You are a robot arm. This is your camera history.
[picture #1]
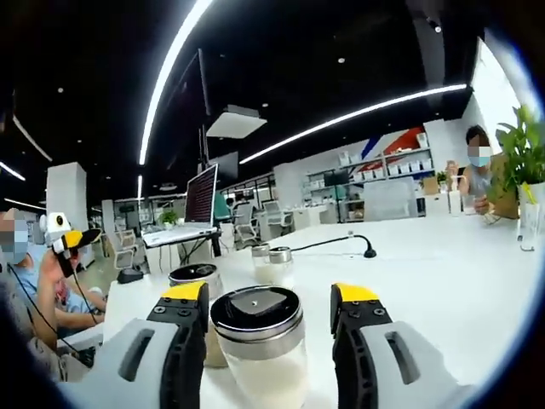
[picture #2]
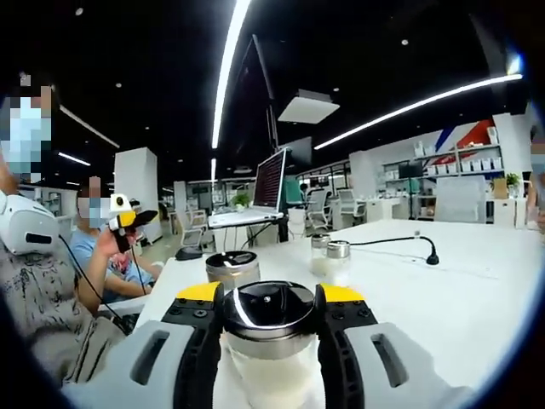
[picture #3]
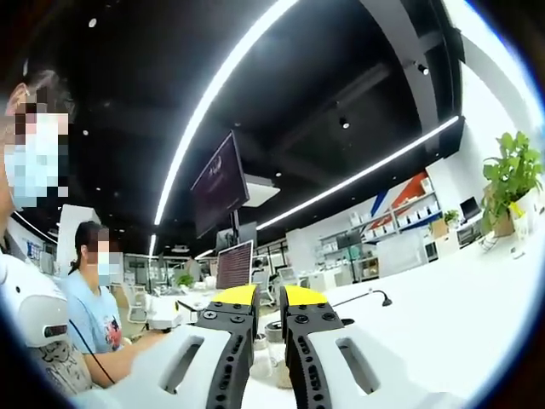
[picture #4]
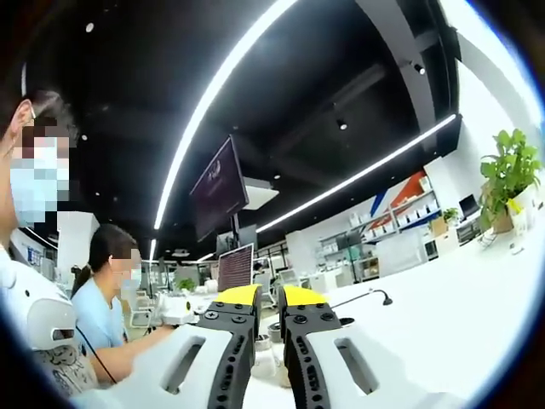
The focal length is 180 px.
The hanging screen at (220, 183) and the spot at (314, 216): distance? Roughly 5.59 m in a straight line.
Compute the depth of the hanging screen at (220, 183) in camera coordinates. It's 0.88 m away.
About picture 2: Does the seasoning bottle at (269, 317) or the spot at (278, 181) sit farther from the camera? The more distant is the spot at (278, 181).
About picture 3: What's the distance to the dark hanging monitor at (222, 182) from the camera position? Estimated at 0.85 m.
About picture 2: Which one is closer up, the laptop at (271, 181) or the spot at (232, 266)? The spot at (232, 266), it seems.
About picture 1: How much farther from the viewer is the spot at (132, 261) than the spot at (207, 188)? Something like 1.25 m.
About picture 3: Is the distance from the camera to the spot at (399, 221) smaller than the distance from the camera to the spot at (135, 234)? Yes
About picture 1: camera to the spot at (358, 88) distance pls Looks like 2.75 m.
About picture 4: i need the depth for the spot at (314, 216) The camera is 6.17 m from the spot at (314, 216).
